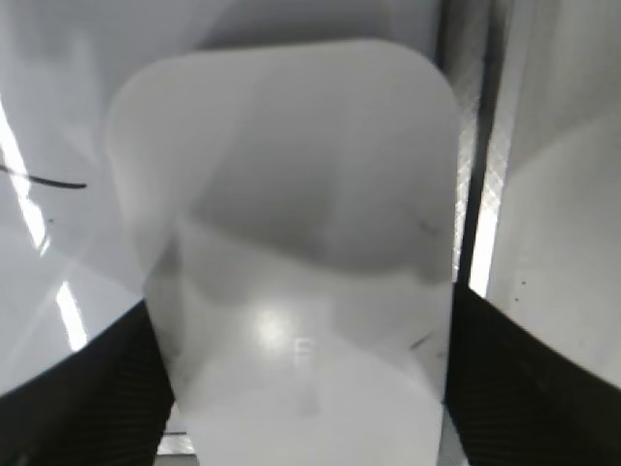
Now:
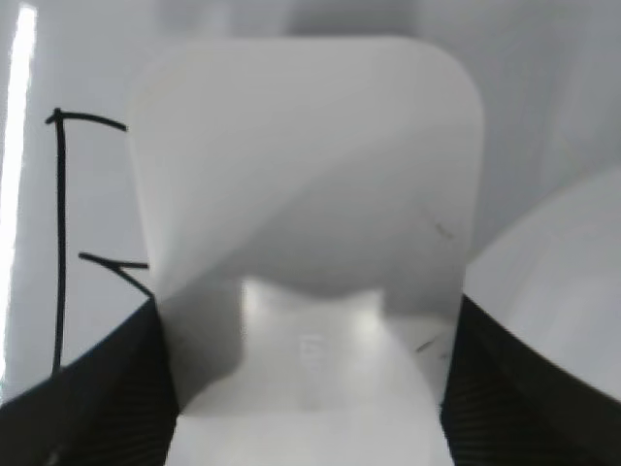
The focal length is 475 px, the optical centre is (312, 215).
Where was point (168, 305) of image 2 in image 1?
moved
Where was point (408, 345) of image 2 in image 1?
moved
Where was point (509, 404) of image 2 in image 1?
on the gripper
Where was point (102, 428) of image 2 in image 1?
on the gripper
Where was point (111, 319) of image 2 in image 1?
out of view
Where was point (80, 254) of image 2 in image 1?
out of view
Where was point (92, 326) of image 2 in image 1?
out of view
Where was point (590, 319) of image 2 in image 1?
out of view
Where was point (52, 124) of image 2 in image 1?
out of view
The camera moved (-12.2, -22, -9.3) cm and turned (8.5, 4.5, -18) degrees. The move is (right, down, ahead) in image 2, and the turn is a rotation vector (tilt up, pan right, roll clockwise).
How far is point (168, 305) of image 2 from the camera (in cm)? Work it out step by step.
Same point in image 1: it moved, so can't triangulate
Estimated depth: about 9.6 cm
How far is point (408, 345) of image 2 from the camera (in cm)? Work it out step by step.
Same point in image 1: it moved, so can't triangulate
Estimated depth: about 9.9 cm
